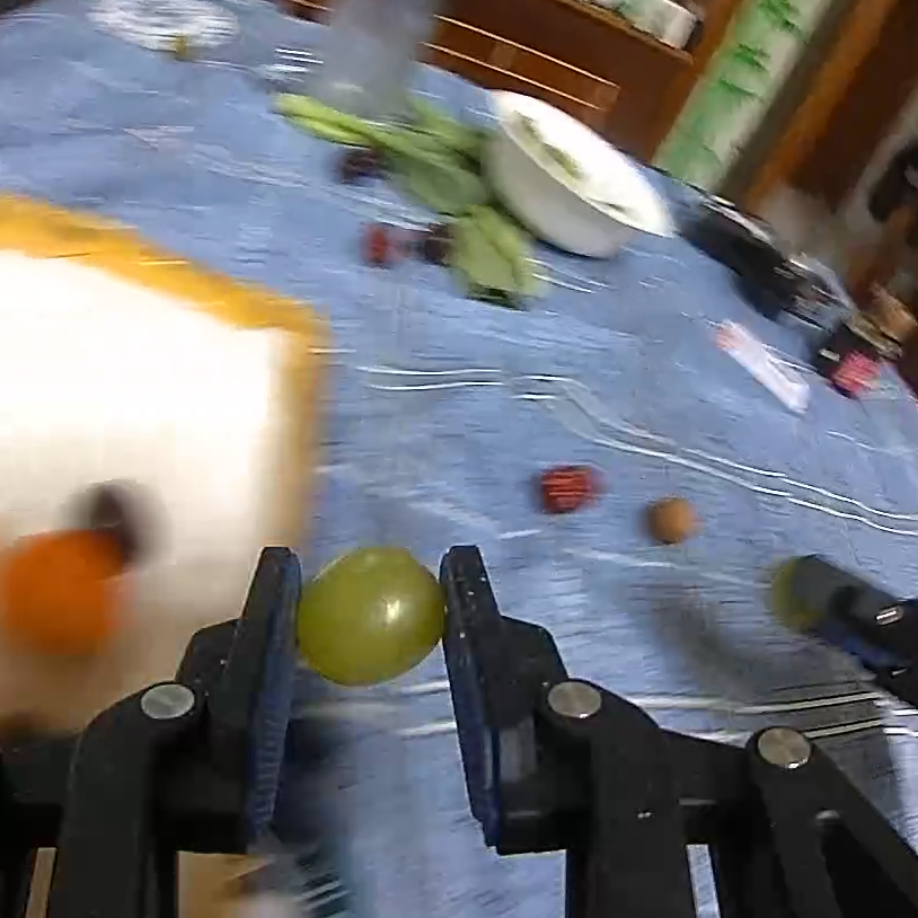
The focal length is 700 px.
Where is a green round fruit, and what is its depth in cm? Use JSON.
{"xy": [371, 616], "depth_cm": 12.1}
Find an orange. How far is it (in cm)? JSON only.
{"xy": [58, 581], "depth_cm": 16.7}
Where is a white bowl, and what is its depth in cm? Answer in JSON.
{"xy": [590, 209], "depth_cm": 40.4}
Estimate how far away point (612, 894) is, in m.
0.048
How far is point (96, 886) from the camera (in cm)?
4.9
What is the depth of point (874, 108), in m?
3.595
